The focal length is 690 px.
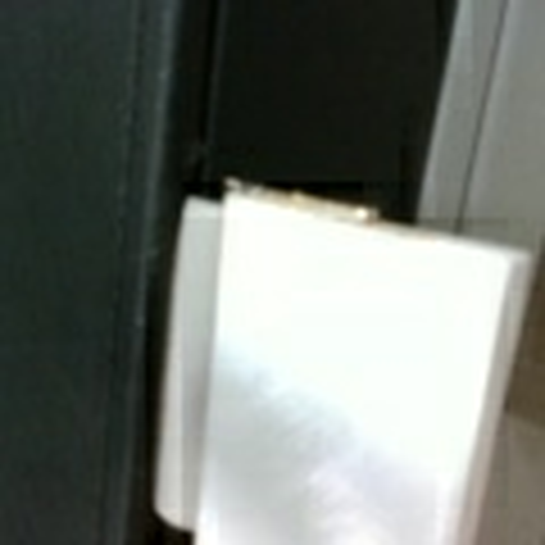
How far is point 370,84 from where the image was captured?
9.1 centimetres

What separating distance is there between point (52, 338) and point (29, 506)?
3.1 centimetres

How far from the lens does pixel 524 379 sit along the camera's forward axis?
0.128 m

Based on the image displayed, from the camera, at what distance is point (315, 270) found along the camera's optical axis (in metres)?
0.063

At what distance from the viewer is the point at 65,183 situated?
9.4 centimetres

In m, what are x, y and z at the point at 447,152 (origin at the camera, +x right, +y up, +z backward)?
(0.023, 0.021, -0.104)

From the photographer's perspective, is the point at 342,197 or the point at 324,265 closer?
the point at 324,265

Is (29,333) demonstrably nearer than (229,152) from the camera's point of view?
No

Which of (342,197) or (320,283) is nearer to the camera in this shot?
(320,283)

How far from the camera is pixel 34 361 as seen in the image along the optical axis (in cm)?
10.7

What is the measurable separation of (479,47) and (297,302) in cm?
5.8

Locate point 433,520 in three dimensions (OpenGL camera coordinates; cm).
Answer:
(1.2, -1.9, -5.8)

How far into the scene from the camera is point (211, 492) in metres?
0.076

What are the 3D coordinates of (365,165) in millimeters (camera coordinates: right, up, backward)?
(10, 18, -95)

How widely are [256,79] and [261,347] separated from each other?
0.033 m

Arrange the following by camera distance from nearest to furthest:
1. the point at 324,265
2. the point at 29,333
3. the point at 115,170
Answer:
1. the point at 324,265
2. the point at 115,170
3. the point at 29,333

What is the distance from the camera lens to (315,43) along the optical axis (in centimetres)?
8.5

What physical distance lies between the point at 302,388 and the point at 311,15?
4.6 centimetres

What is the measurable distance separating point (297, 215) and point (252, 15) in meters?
0.029

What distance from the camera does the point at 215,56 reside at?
0.254 feet

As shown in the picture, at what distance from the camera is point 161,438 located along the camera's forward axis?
86mm

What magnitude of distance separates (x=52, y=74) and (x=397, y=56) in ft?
0.153

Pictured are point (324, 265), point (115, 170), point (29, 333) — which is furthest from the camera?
point (29, 333)
